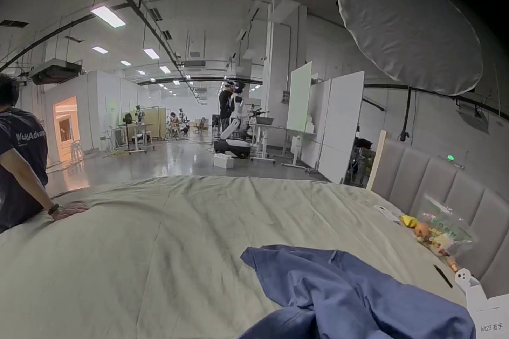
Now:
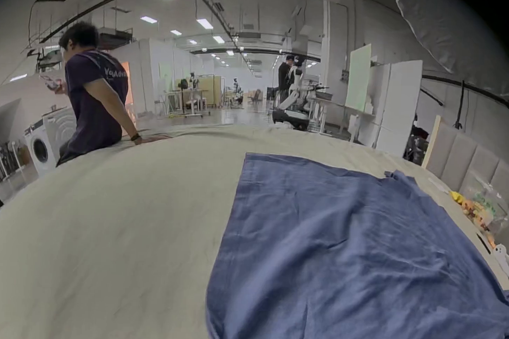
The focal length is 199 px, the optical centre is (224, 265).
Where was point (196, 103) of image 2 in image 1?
[141, 138]
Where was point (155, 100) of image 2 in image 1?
[101, 137]
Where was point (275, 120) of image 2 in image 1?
[216, 150]
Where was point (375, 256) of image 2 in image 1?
out of view
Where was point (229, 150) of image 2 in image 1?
[128, 238]
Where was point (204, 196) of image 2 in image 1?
out of view
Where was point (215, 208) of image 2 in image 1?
out of view
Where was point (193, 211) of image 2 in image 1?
out of view
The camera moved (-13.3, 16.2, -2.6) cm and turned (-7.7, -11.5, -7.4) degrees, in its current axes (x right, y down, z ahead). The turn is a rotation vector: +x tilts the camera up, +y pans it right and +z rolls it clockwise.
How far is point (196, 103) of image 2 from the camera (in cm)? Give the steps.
In image 1: (141, 138)
Lens distortion: too large to triangulate
Estimated depth ≈ 472.0 cm
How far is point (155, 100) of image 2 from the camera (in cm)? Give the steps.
In image 1: (101, 137)
Lens distortion: too large to triangulate
Estimated depth ≈ 458.7 cm
